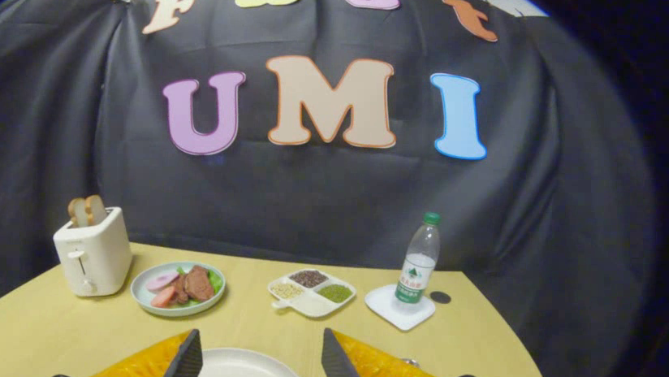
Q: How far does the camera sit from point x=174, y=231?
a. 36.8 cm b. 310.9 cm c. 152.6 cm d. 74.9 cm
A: d
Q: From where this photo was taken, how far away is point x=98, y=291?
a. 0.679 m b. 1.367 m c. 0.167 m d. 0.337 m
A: d
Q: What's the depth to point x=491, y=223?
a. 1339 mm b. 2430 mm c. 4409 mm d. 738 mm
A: d
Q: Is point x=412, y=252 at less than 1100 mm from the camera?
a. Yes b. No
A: a
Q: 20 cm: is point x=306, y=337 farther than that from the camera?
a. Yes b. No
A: a
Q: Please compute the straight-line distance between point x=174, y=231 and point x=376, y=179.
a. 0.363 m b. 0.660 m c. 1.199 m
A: b
